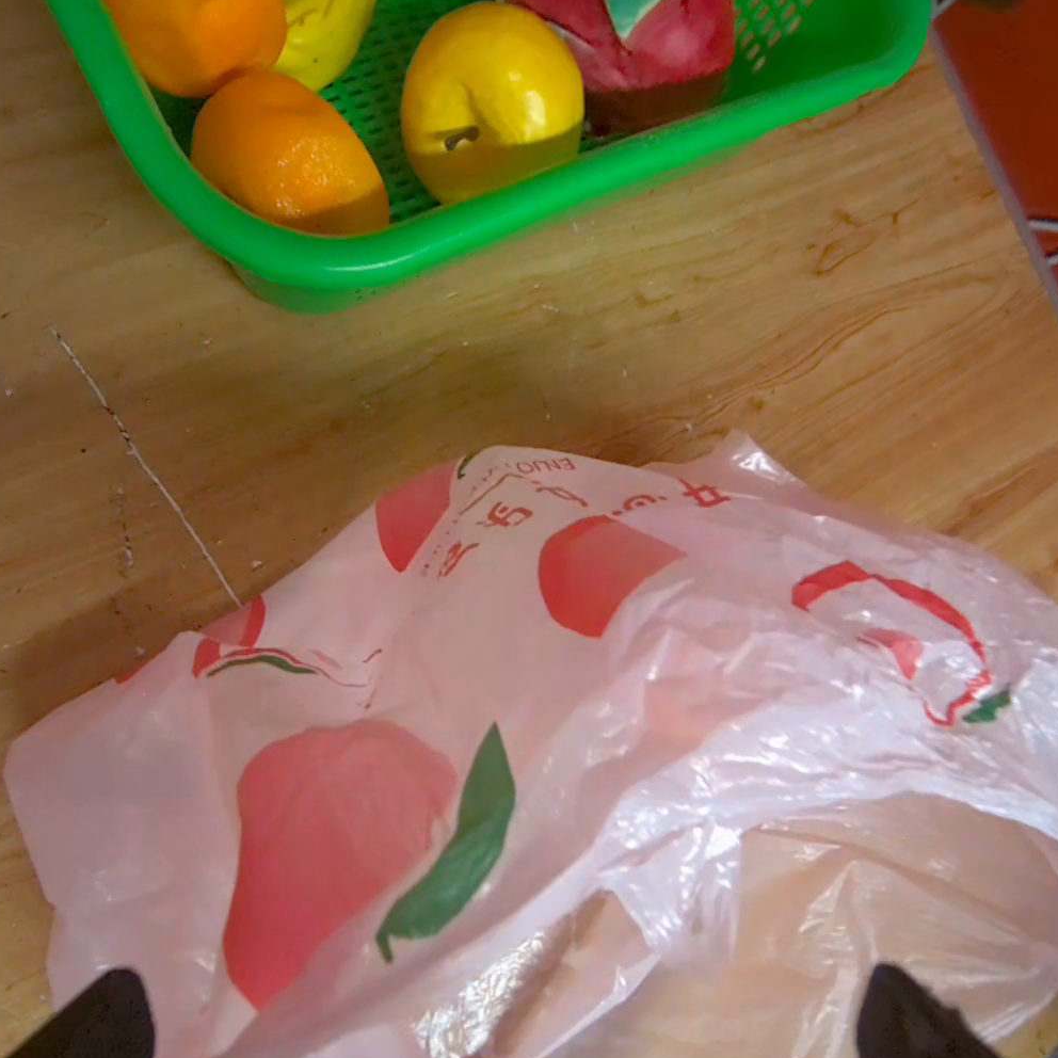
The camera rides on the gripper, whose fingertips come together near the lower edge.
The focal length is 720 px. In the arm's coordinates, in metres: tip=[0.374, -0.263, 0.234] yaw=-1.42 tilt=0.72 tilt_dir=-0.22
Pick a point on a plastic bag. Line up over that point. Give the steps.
Plastic bag: pixel (628, 746)
Spot straight below the gripper: (433, 944)
Error right in the picture ≈ 0.040 m
Error up in the picture ≈ 0.031 m
Picture right, in the arm's axes = (cos(yaw), sin(yaw)) = (cos(-1.42), sin(-1.42)) = (0.150, -0.989)
Picture up, in the arm's axes = (-sin(yaw), cos(yaw)) = (0.989, 0.150)
Move = error right × picture right + error up × picture up = 0.040 × (0.150, -0.989) + 0.031 × (0.989, 0.150) = (0.037, -0.035) m
Goal = tip + move = (0.374, -0.263) + (0.037, -0.035) = (0.411, -0.298) m
Length of the move = √(0.037² + (-0.035)²) = 0.051 m
Lined up to begin with (within 0.02 m)? 0.051 ≥ 0.02, so no
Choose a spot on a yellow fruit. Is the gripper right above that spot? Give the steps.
Yellow fruit: pixel (494, 79)
Spot straight below the gripper: (433, 944)
Error right in the picture ≈ 0.045 m
Error up in the picture ≈ 0.273 m
Picture right, in the arm's axes = (cos(yaw), sin(yaw)) = (cos(-1.42), sin(-1.42)) = (0.150, -0.989)
Picture up, in the arm's axes = (-sin(yaw), cos(yaw)) = (0.989, 0.150)
Move = error right × picture right + error up × picture up = 0.045 × (0.150, -0.989) + 0.273 × (0.989, 0.150) = (0.277, -0.004) m
Goal = tip + move = (0.374, -0.263) + (0.277, -0.004) = (0.651, -0.267) m
Length of the move = √(0.277² + (-0.004)²) = 0.277 m
Lined up (within 0.02 m)? 0.277 ≥ 0.02, so no
